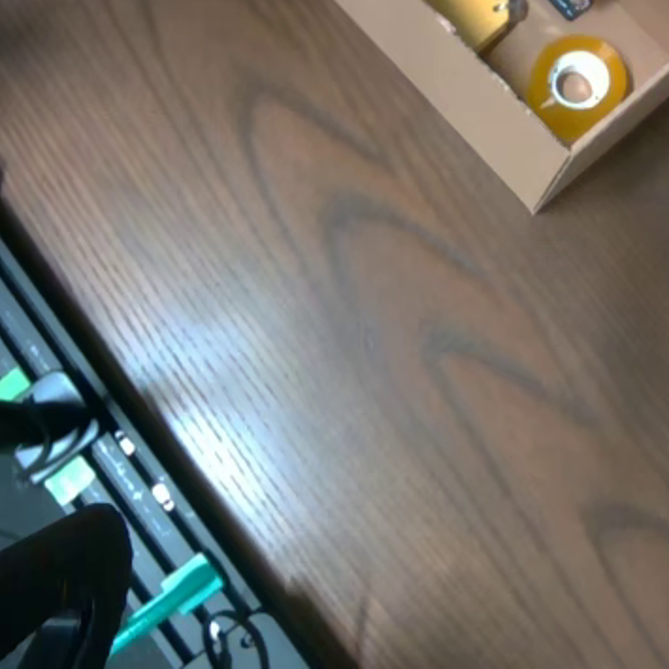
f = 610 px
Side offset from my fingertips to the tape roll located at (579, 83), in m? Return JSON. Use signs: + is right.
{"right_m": 0.096}

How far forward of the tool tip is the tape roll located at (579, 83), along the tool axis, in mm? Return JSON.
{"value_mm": 315}

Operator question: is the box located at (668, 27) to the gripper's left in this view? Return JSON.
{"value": false}

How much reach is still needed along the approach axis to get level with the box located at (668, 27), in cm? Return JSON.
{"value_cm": 34.0}

